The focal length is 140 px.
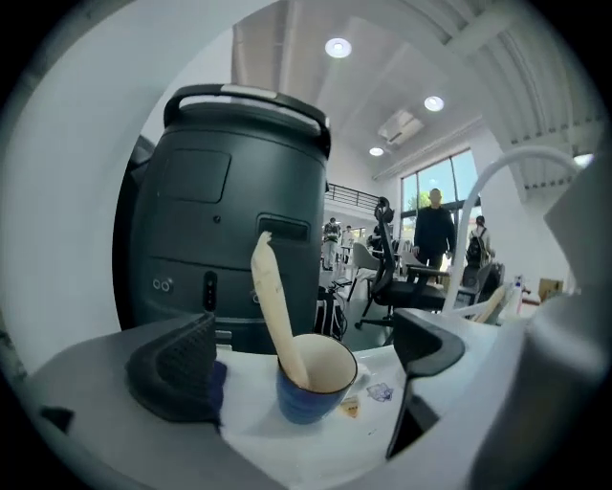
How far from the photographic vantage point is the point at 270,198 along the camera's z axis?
0.302m

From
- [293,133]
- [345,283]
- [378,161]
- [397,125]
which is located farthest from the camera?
[378,161]

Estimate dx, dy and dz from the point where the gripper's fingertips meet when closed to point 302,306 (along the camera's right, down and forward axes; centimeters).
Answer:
(-1.7, 10.1, 23.3)

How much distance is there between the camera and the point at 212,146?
9.99 inches

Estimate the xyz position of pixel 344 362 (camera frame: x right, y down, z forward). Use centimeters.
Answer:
(3.6, 11.0, 11.2)

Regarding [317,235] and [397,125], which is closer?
[317,235]

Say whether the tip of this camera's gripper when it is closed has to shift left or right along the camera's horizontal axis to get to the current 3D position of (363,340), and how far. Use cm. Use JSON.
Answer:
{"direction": "right", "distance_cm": 44.9}

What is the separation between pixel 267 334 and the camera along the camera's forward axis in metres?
0.303

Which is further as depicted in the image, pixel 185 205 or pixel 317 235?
pixel 317 235

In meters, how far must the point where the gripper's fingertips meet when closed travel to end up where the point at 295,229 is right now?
0.238

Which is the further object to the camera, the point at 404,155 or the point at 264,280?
the point at 404,155

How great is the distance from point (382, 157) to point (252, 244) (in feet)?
23.837

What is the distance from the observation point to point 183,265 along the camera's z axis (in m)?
0.243

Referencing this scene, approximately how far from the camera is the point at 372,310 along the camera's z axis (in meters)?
1.513

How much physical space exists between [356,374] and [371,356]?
14.5 centimetres

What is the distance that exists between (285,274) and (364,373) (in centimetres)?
24.0

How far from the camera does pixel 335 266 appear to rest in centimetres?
425.8

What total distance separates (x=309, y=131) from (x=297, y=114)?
0.063 m

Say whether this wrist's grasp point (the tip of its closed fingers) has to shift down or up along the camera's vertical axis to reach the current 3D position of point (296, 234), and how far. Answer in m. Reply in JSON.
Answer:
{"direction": "up", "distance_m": 0.076}

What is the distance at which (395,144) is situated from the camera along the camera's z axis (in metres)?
4.439

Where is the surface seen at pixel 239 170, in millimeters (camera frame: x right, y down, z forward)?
(-144, -160, 276)

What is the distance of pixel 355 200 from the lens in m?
5.983

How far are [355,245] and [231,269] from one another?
1544 millimetres

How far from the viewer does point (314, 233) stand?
357mm

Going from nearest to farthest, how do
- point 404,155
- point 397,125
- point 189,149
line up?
point 189,149
point 397,125
point 404,155

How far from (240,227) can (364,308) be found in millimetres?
1756

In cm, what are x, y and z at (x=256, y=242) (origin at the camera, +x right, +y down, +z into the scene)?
(-10.4, -0.5, 29.3)
